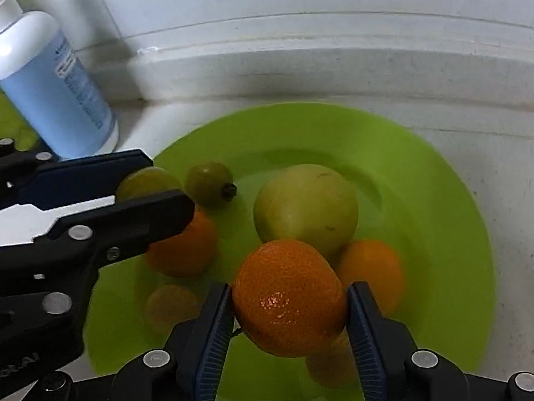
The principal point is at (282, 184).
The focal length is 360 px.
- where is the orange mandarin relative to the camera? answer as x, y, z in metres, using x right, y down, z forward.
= (0.001, 0.030, 0.102)
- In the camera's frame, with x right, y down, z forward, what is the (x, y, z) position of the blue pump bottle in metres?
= (-0.159, -0.077, 0.194)
